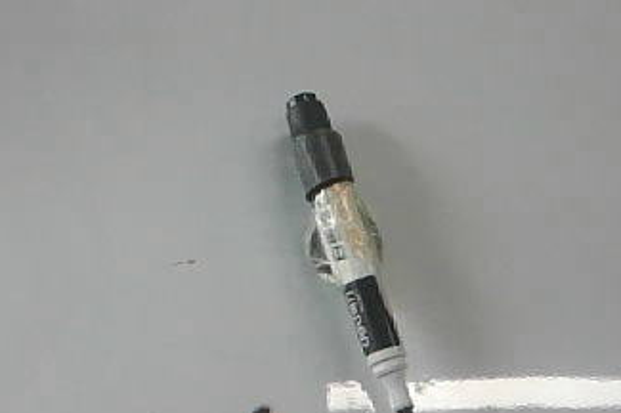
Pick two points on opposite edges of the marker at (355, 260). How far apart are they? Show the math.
Real size ≈ 2.6 cm
Opposite edges: (316, 269), (382, 255)
Apparent size = √((382 - 316)² + (269 - 255)²) = 67 px
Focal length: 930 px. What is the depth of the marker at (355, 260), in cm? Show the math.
Depth = focal length × real size / apparent size = 930 × 2.6 / 67 = 36.1 cm
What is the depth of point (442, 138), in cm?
38.7
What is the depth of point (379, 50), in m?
0.394
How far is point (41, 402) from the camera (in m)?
0.371
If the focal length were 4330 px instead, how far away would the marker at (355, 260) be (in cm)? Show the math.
Depth = focal length × real size / apparent size = 4330 × 2.6 / 67 = 168.0 cm
